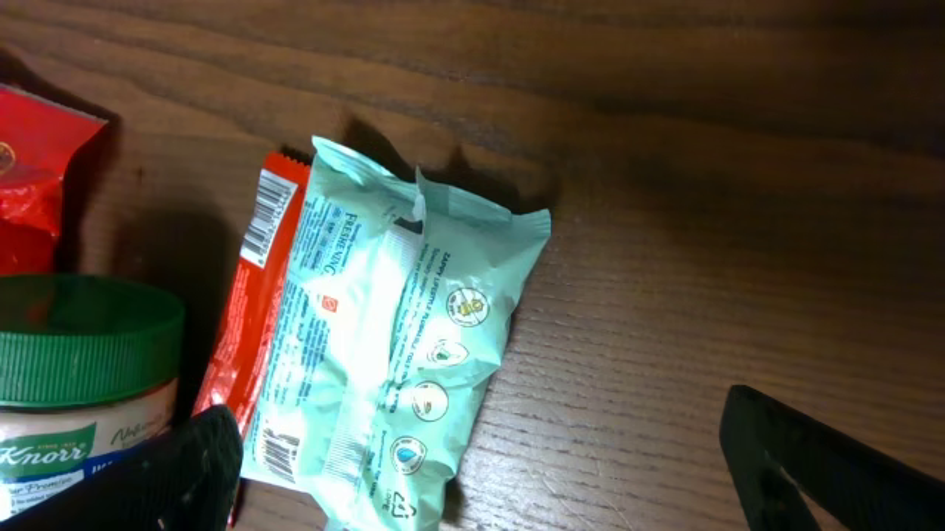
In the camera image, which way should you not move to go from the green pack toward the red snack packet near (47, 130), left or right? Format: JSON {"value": "right"}
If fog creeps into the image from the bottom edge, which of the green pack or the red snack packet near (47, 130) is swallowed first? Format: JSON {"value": "the green pack"}
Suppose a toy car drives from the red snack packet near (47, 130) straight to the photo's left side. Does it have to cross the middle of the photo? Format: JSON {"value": "no"}
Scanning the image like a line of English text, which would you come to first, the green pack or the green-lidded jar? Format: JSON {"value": "the green-lidded jar"}
